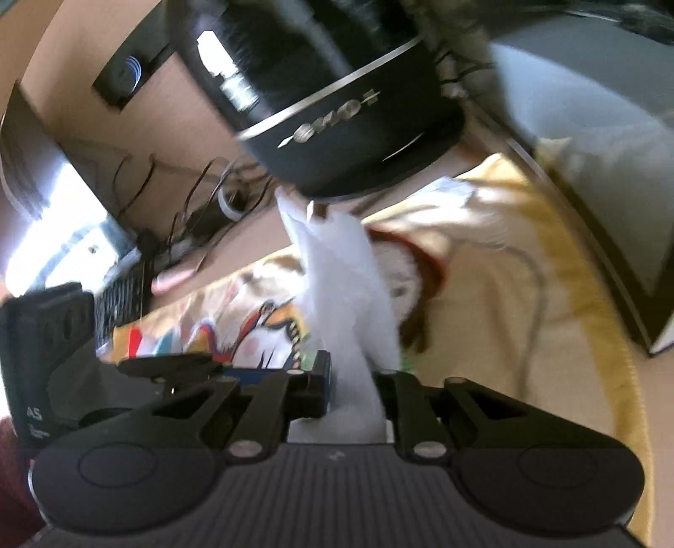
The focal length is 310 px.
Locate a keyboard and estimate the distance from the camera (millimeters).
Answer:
(122, 304), 503 millimeters

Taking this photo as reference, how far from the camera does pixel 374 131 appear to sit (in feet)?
0.666

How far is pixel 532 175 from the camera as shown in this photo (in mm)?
216

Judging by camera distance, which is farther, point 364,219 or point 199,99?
point 199,99

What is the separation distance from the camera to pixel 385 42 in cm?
16.7

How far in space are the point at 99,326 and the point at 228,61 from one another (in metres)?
0.624

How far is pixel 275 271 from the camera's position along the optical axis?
13.19 inches

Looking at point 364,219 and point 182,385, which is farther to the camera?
point 364,219

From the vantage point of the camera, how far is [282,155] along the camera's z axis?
0.748 ft

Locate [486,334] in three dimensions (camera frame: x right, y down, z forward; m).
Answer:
(0.091, 0.033, 0.174)

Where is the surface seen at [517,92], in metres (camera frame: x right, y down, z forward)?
(0.146, -0.153, 0.188)

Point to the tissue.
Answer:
[346,278]

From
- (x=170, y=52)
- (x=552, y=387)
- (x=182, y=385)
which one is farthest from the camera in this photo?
(x=170, y=52)

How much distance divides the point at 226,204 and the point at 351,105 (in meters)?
0.307

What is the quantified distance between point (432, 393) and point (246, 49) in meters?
0.238

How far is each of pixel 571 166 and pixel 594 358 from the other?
4.75 inches

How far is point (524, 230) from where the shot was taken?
20.1 centimetres

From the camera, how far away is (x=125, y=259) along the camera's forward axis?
435mm

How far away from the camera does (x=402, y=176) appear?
0.764 feet
